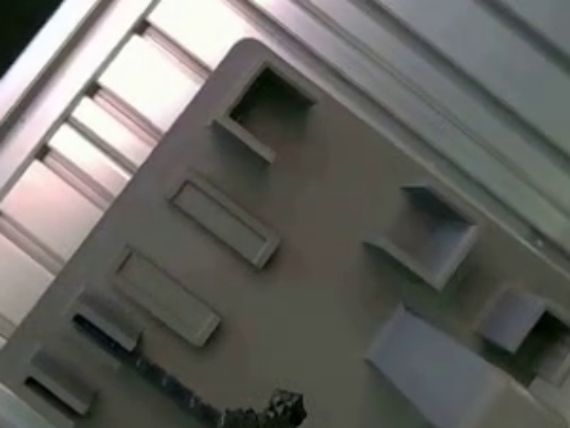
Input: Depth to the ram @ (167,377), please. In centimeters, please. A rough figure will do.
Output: 36 cm.
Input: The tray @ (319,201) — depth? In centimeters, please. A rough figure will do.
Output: 37 cm.
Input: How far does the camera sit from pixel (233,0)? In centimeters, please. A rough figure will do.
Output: 37 cm.
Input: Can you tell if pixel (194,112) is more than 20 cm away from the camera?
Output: Yes.
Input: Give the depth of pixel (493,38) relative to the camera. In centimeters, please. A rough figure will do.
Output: 39 cm.
